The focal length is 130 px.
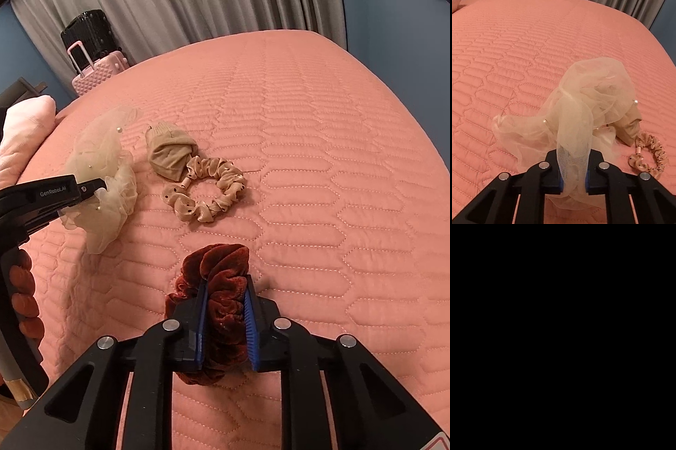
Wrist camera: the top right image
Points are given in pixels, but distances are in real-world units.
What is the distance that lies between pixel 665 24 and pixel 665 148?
1600 mm

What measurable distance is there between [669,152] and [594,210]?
0.15m

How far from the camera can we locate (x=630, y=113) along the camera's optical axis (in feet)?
0.49

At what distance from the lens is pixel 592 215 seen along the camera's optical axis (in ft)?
0.35

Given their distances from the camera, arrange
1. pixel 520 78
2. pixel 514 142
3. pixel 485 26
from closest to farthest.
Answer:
pixel 514 142 < pixel 520 78 < pixel 485 26

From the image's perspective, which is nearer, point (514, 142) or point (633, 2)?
point (514, 142)

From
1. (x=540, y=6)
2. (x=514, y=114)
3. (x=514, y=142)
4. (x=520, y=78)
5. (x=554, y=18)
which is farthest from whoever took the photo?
(x=540, y=6)

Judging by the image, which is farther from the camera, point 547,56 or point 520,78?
point 547,56

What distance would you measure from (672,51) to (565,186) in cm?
144.3

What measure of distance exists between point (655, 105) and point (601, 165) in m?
0.20

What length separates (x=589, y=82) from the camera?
0.11 meters

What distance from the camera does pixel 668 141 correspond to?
0.17 metres

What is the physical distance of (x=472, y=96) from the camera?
0.16 meters

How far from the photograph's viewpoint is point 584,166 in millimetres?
82

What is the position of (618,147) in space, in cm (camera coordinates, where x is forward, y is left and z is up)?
(15.3, -6.7, -4.6)

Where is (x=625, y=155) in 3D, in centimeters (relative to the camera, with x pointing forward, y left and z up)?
(14.8, -7.7, -5.7)

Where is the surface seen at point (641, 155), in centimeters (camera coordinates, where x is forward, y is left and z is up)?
(14.4, -9.8, -5.8)

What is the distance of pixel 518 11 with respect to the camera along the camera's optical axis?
36.7 cm

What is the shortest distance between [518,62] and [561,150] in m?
0.18

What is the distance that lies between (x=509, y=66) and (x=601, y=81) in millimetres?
163

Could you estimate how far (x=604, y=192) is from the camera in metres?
0.07

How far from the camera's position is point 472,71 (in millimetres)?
185

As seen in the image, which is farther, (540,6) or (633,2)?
(633,2)
